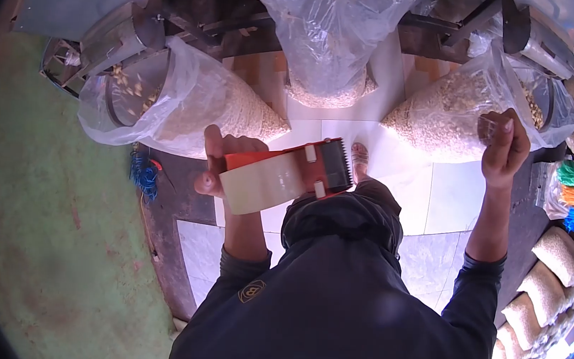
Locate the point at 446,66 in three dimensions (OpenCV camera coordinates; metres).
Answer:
(1.334, -0.924, 1.281)

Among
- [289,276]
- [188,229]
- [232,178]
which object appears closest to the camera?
[232,178]

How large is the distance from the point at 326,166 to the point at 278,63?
1383mm

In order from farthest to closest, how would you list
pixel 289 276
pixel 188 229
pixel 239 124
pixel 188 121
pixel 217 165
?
pixel 188 229
pixel 239 124
pixel 188 121
pixel 289 276
pixel 217 165

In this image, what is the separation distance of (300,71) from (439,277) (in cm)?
206.3

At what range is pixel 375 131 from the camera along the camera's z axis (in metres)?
1.37

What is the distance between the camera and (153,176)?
6.069 feet

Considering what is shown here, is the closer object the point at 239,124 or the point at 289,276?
the point at 289,276

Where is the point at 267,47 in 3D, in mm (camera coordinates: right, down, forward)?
(-158, -995, 1442)

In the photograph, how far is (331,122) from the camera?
141.3 cm

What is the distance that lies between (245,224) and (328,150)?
20.1 cm

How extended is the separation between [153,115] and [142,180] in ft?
5.97

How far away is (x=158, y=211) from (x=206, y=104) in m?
1.72

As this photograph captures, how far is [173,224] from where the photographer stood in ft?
6.28

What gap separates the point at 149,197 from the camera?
75.58 inches

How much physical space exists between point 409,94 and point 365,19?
3.597 feet

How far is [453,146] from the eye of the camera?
66.3 centimetres

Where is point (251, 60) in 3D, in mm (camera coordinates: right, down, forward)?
(-269, -875, 1441)

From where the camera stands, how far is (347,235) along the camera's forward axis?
1.436 ft

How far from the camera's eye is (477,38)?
854 millimetres

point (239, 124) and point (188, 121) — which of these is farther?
point (239, 124)

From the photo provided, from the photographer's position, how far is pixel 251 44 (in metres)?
1.46
